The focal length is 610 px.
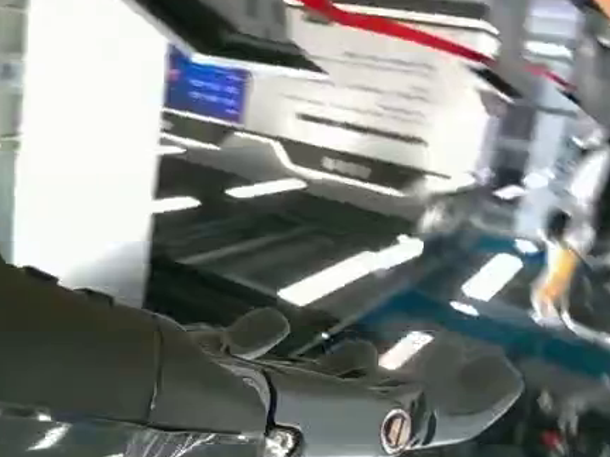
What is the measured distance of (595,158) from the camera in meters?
1.57

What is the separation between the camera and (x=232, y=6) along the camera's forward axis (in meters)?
1.18

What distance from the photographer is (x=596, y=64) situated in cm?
153.0

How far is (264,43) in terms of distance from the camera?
1.26 m

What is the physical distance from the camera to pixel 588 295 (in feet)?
6.19
